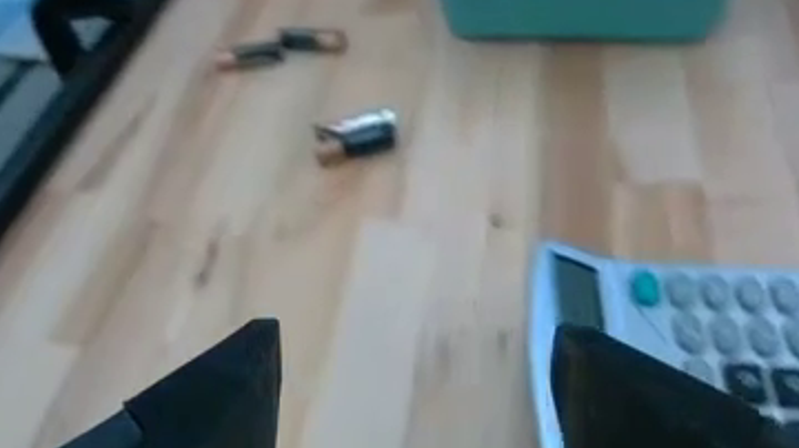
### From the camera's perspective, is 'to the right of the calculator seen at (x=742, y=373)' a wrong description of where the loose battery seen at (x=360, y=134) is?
Yes.

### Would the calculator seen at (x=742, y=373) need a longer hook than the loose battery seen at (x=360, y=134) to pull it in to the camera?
No.

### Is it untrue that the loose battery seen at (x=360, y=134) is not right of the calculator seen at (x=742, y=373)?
No.

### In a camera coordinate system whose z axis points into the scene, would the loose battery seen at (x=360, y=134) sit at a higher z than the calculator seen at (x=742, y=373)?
Yes.

